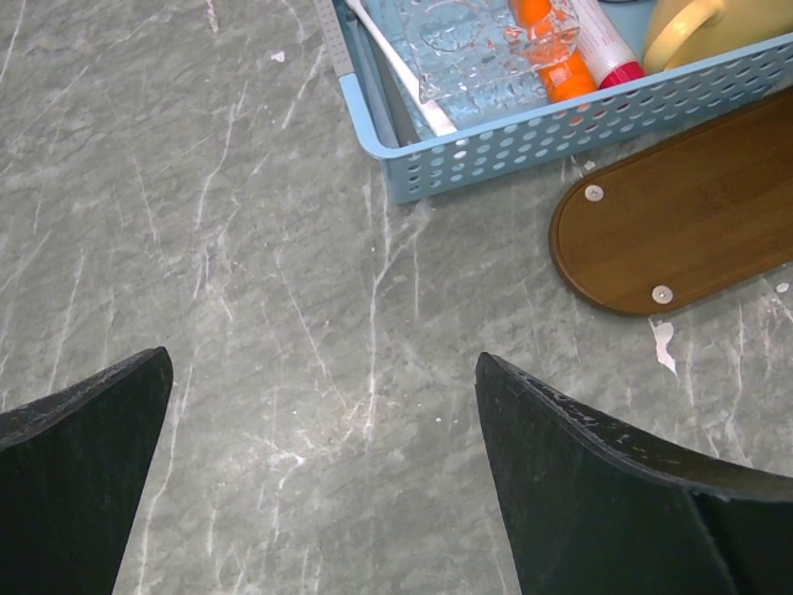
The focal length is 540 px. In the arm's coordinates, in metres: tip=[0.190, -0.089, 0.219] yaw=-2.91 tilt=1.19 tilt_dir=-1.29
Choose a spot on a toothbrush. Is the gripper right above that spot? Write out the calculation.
Toothbrush: pixel (400, 68)
Going straight down, the gripper lands at: (370, 424)
Gap right in the image ≈ 0.025 m
Gap up in the image ≈ 0.258 m
Image right, in the arm's axes = (cos(yaw), sin(yaw)) = (cos(-2.91), sin(-2.91)) = (-0.973, -0.230)
Image up, in the arm's axes = (-sin(yaw), cos(yaw)) = (0.230, -0.973)
Move = gap right * image right + gap up * image up = 0.025 * (-0.973, -0.230) + 0.258 * (0.230, -0.973) = (0.035, -0.257) m
Target = tip + move = (0.190, -0.089) + (0.035, -0.257) = (0.225, -0.346) m
Distance to move = sqrt(0.035^2 + (-0.257)^2) = 0.259 m
Lined up (within 0.02 m)? 0.259 >= 0.02, so no
